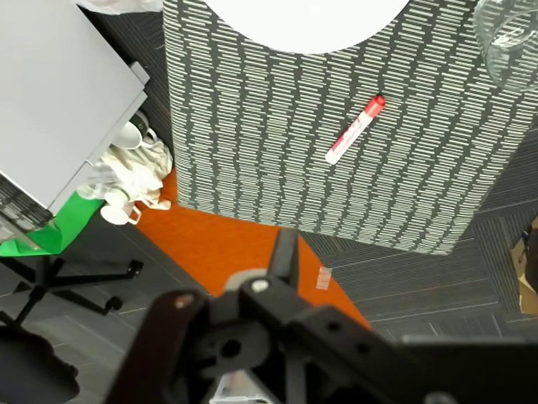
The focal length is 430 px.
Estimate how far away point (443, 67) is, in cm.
50.1
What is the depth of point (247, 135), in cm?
59.2
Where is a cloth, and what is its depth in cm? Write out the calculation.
Location: (265, 103)
Opposite edges: (171, 119), (533, 119)
Span in pixels = 533 − 171 = 362 px
Actual span ≈ 48.0 cm
Distance = focal length × actual span ÷ span in pixels = 430 × 48.0 ÷ 362 = 57.0 cm
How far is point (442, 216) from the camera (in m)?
0.671
